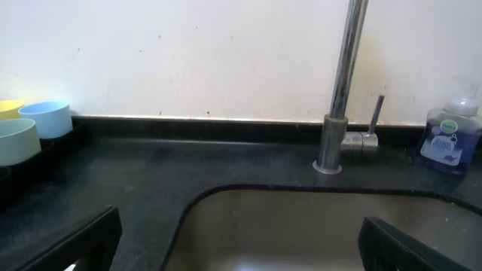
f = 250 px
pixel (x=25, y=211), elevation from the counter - 0 millimeters
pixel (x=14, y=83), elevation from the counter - 110 millimeters
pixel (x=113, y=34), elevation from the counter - 202 millimeters
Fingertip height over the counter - 167 millimeters
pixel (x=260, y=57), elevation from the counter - 165 millimeters
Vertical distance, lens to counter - 243 millimeters
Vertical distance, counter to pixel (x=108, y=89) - 102 millimeters
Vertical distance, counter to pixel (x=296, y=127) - 38 millimeters
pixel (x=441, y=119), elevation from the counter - 82 millimeters
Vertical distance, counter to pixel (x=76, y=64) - 149 millimeters
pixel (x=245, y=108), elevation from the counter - 68 millimeters
